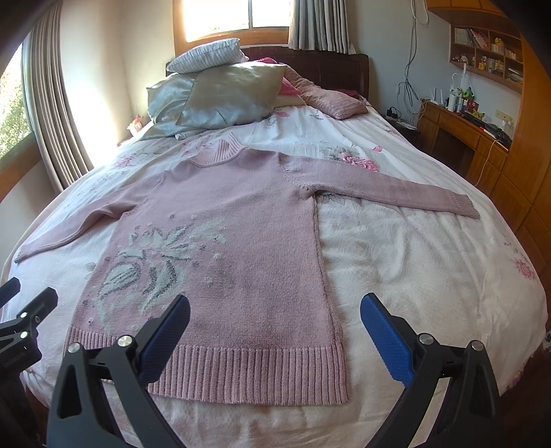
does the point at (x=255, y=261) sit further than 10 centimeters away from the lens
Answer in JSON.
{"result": true}

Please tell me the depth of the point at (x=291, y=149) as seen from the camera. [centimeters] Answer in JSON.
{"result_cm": 56.9}

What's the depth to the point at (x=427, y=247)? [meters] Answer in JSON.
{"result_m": 0.314}

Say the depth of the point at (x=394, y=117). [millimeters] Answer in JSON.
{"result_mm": 1632}

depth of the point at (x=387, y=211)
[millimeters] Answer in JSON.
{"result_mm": 386}

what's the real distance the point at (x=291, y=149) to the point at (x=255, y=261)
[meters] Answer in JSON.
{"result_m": 0.390}

